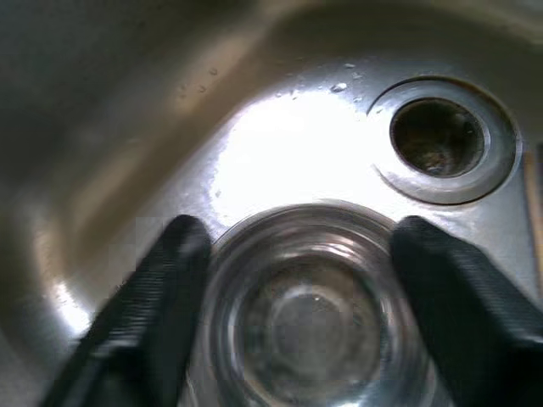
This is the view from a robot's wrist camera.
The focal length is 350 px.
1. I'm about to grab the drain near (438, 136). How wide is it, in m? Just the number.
0.089
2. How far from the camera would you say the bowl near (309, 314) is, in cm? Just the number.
17.4
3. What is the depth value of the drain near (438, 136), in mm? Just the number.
240
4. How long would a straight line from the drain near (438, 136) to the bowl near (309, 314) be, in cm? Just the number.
15.5
